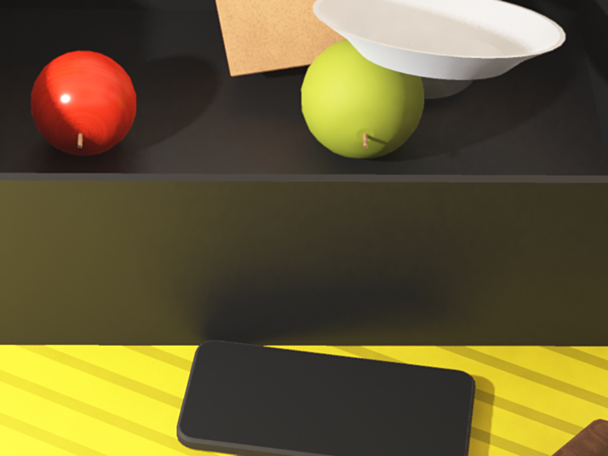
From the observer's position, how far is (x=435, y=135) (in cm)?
118.7

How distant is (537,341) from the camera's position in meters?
1.064

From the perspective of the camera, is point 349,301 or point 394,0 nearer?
point 349,301

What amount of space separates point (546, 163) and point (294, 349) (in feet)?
0.701

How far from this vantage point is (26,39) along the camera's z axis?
1.245 metres

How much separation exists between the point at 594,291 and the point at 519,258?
0.049 meters

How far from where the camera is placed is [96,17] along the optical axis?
1.263m

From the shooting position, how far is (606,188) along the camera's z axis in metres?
0.987

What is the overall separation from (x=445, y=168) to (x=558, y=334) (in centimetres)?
15.0

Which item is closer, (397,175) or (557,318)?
(397,175)

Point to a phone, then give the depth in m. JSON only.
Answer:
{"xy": [321, 404], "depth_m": 1.021}

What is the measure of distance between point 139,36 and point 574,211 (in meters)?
0.368

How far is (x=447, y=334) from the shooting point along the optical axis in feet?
3.471

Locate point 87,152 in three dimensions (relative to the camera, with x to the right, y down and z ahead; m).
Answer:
(-0.126, -0.044, 1.147)

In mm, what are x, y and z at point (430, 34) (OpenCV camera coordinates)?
(74, -113, 1144)

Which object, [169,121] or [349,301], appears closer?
[349,301]

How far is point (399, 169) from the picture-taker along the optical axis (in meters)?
1.164

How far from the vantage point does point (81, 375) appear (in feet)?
3.420
